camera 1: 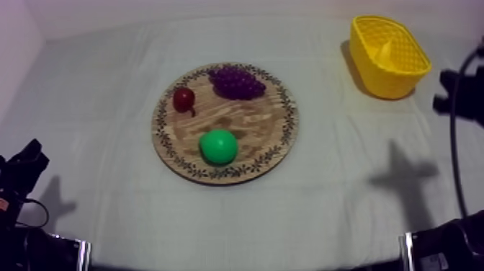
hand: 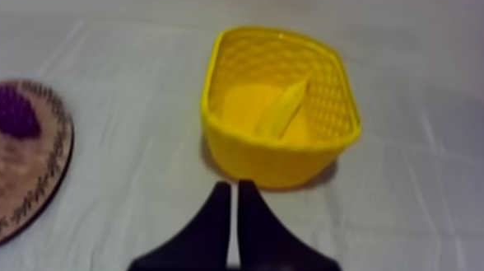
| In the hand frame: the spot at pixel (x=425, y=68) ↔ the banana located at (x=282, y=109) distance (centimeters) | 37.4 |
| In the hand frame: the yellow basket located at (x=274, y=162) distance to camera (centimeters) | 33.0 |
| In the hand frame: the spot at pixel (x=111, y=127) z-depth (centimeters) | 41.6 |
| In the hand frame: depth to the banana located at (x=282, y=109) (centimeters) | 48.1 |
